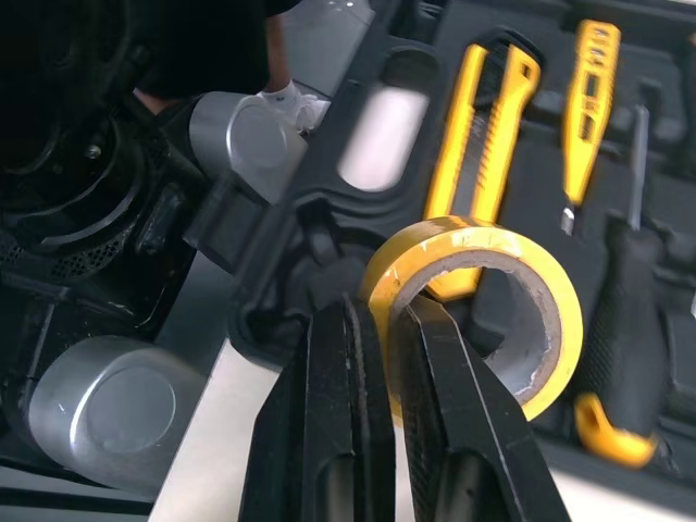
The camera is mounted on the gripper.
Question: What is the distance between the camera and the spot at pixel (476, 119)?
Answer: 0.188 m

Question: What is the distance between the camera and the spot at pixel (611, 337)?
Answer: 0.145 m

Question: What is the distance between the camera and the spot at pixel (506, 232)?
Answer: 0.084 m

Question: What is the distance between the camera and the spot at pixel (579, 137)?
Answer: 0.181 m

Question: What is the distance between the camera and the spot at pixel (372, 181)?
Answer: 0.175 m

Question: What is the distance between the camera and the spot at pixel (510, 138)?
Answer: 0.183 m

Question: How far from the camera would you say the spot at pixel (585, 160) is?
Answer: 0.177 m

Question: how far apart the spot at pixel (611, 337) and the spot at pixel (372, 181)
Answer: 0.105 m

